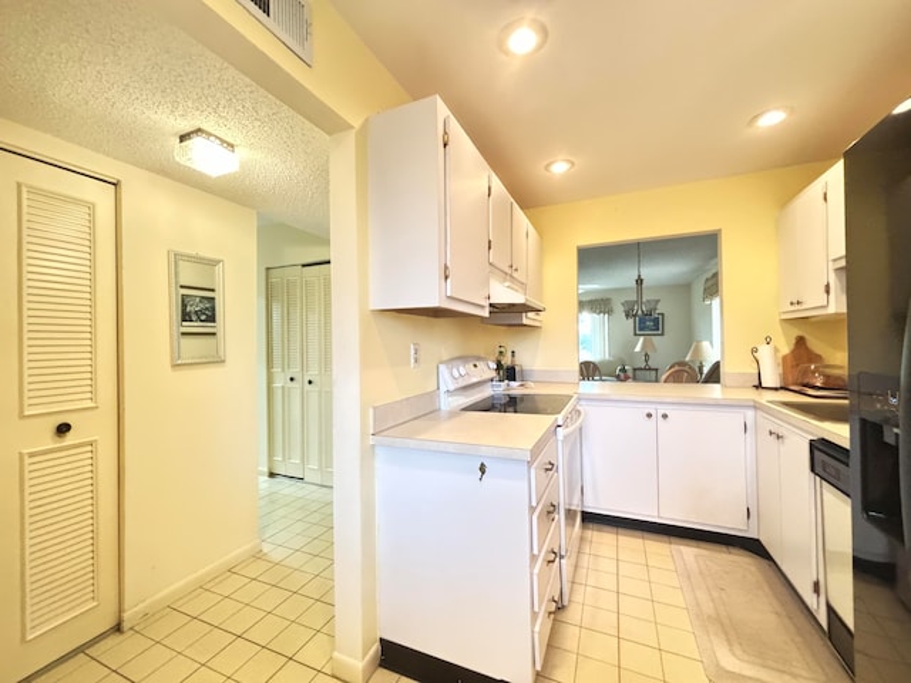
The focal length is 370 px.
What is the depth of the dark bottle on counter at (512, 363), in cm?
311.1
